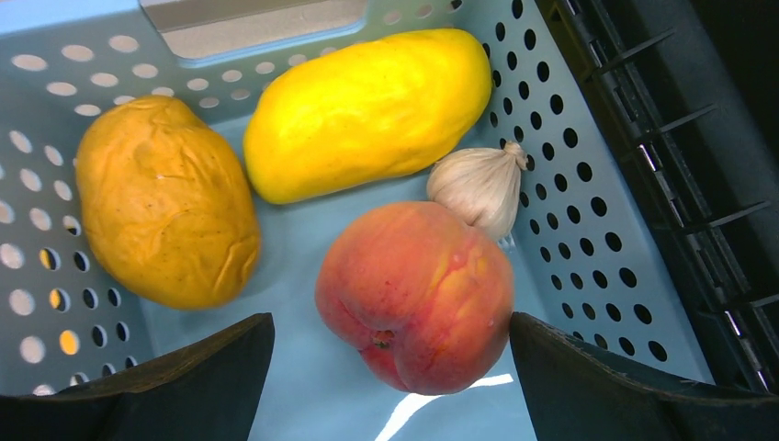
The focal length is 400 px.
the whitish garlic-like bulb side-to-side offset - Right by 4 centimetres
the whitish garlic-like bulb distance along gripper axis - 6 centimetres
